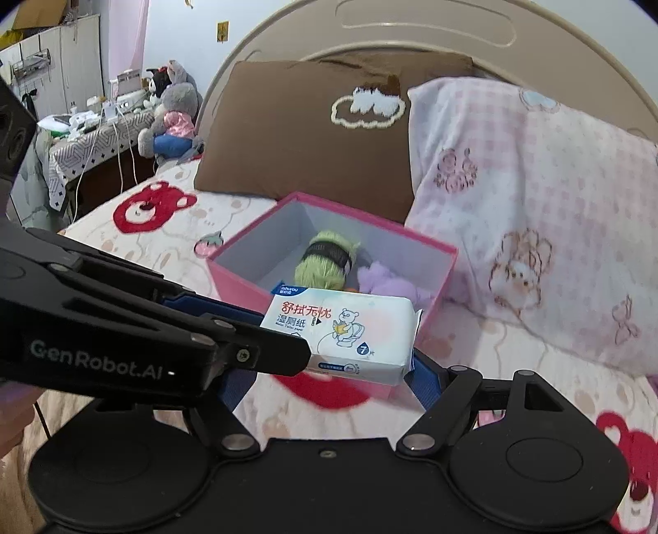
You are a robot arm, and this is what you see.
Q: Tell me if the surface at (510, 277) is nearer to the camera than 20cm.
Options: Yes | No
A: No
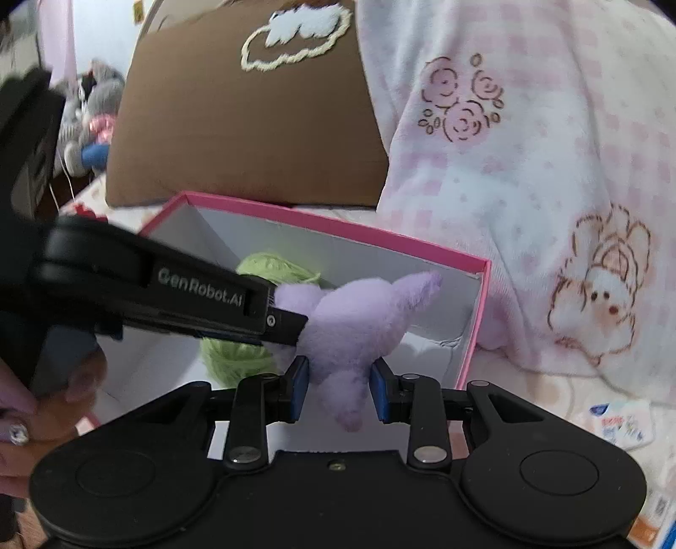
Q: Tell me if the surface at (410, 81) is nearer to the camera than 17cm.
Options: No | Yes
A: No
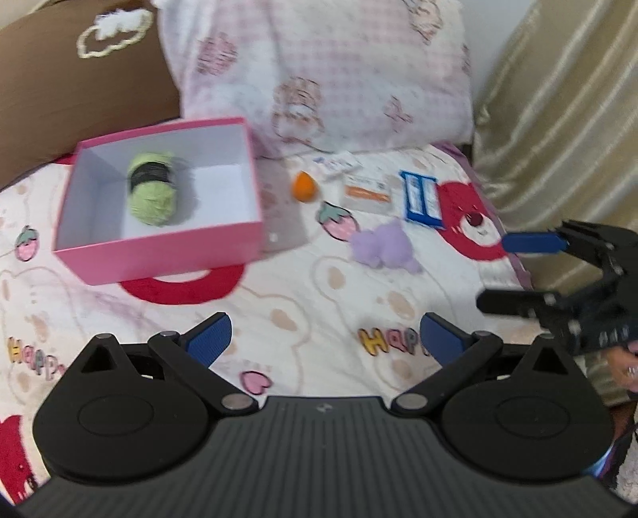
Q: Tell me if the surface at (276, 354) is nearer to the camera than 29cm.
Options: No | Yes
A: No
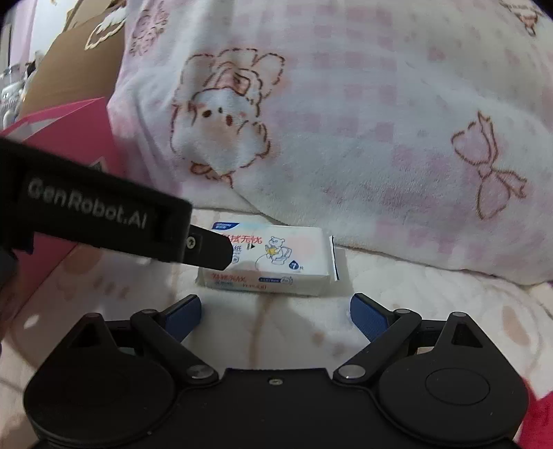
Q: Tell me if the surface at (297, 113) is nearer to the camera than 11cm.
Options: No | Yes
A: No
